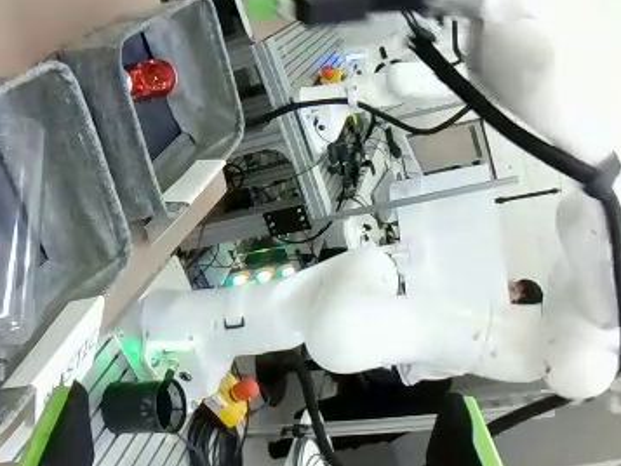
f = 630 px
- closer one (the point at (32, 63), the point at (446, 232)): The point at (32, 63).
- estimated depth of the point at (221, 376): 99.6 cm.
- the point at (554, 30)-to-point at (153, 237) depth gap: 25.0 cm.
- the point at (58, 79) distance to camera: 53.4 cm.
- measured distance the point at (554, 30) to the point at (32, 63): 54.6 cm.
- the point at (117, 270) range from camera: 60.9 cm.
